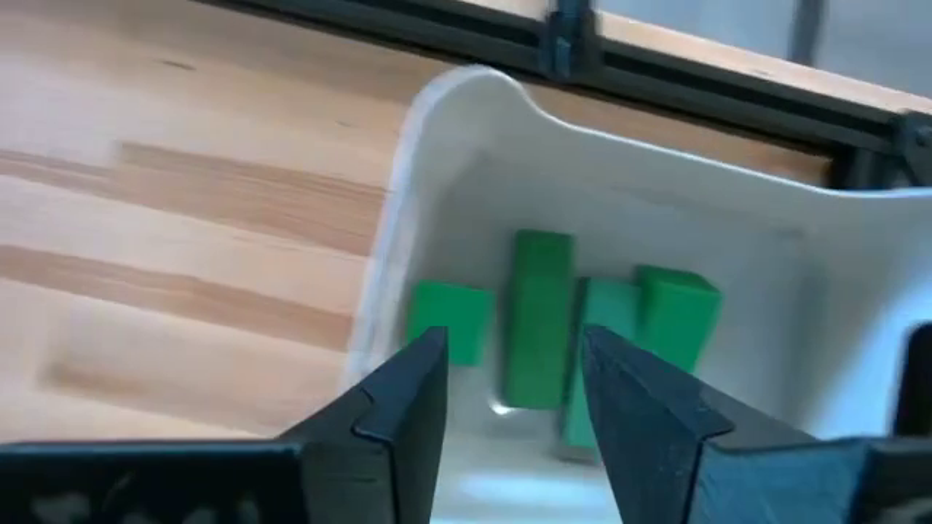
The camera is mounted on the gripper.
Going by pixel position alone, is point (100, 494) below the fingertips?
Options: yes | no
yes
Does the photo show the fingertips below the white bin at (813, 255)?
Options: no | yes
yes
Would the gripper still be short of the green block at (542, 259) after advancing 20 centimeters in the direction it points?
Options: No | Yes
No
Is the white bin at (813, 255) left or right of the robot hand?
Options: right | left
right
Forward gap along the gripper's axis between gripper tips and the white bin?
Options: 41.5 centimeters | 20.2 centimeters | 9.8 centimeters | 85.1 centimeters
9.8 centimeters
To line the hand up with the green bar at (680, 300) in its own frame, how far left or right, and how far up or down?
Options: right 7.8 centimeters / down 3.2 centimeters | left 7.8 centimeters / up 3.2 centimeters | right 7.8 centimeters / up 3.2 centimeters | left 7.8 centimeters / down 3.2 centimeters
right 7.8 centimeters / down 3.2 centimeters
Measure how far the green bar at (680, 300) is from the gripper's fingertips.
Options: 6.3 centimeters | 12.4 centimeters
12.4 centimeters
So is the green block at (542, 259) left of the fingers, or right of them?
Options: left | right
right
